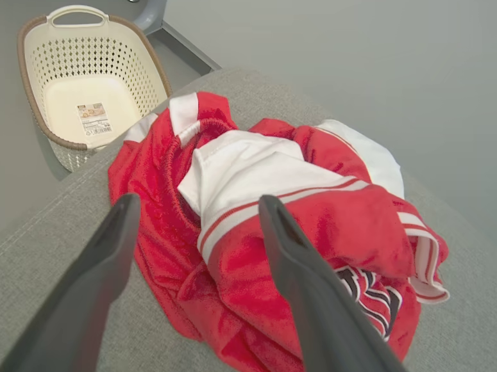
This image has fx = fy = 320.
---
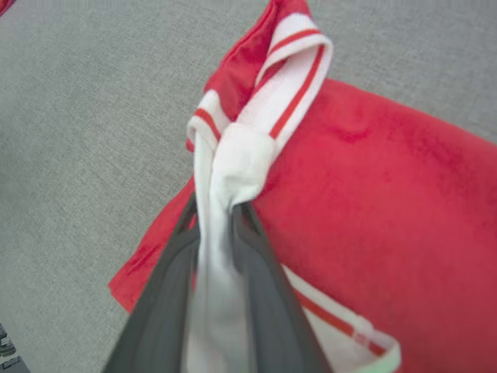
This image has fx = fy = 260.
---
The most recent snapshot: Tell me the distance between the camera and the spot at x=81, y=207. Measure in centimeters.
~15.6 centimetres

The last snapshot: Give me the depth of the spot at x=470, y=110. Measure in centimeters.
~12.8 centimetres

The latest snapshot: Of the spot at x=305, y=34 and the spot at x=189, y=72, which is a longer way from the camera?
the spot at x=189, y=72

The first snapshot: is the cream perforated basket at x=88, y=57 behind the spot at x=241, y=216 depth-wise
yes

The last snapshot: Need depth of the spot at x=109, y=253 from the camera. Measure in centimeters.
~14.5 centimetres

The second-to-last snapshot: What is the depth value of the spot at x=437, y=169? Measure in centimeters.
~65.7 centimetres

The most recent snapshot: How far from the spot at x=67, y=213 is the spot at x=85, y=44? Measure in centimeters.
~14.3 centimetres

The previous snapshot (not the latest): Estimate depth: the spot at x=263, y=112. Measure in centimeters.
~35.3 centimetres

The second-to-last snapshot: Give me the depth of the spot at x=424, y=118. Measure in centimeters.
~61.0 centimetres

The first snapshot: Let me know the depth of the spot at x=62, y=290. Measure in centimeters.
~6.5 centimetres

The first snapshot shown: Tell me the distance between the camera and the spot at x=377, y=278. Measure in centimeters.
~21.4 centimetres

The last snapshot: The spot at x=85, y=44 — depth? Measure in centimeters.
~19.3 centimetres

